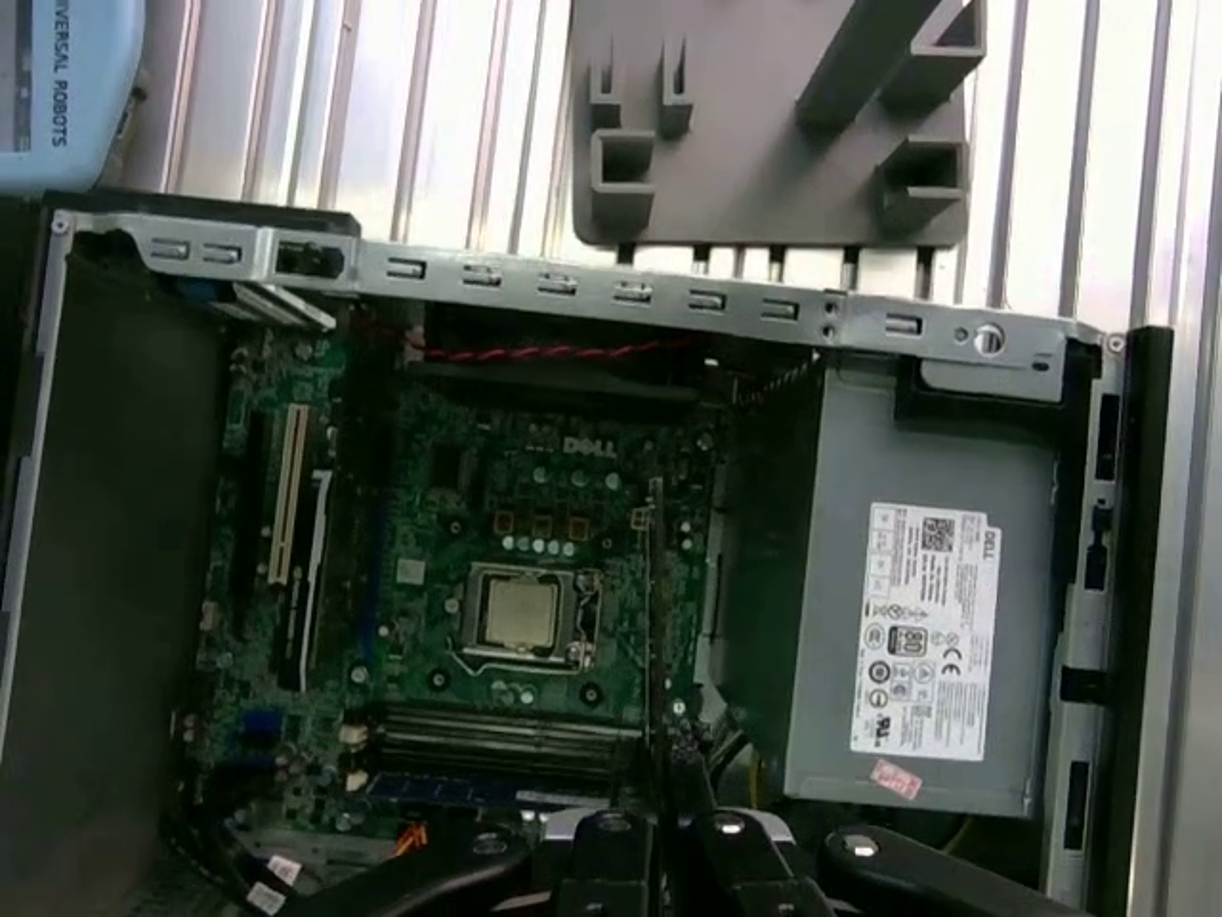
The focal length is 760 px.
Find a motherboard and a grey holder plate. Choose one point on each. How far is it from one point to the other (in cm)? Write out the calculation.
Motherboard: pixel (434, 583), depth ~ 37.3 cm
Grey holder plate: pixel (739, 123), depth ~ 39.3 cm
Offset in the image plane ~ 28.3 cm
Depth offset = 39.3 - 37.3 = 2.0 cm
Distance = sqrt(offset in the image plane**2 + depth offset**2) = sqrt(28.3**2 + 2.0**2) = 28.4 cm
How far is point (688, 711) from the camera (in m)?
0.379
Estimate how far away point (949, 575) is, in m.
0.237
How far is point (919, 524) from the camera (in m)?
0.238
